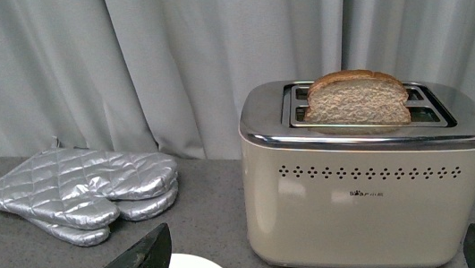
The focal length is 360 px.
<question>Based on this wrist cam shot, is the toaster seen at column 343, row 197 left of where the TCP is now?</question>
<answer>Nope</answer>
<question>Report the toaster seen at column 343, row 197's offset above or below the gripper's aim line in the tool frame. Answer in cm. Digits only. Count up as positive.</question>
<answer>-14.2</answer>
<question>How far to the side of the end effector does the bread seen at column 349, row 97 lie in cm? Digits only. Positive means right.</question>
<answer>+5.5</answer>
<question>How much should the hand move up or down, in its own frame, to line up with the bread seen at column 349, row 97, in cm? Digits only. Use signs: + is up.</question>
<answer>-5.3</answer>
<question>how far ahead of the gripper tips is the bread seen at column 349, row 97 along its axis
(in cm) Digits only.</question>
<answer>24.2</answer>
